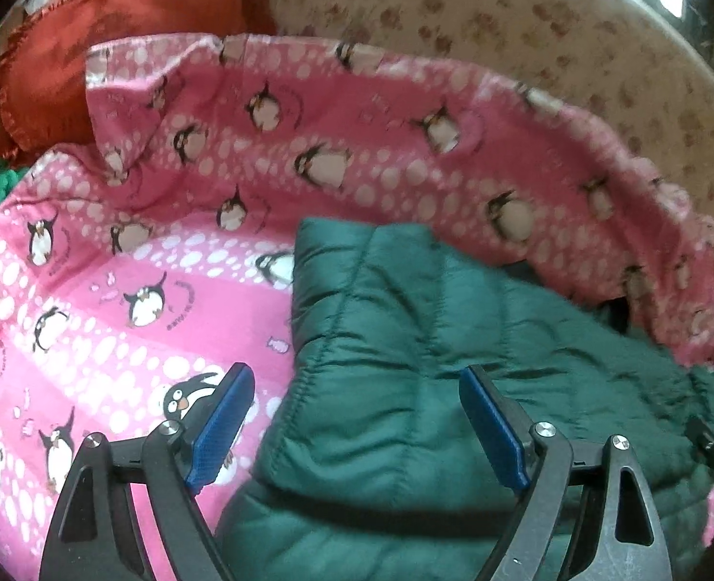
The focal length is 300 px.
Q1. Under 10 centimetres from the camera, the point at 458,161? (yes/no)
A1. No.

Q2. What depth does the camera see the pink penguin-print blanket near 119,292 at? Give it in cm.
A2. 19.4 centimetres.

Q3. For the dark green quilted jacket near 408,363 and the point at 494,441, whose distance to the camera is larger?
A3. The dark green quilted jacket near 408,363.

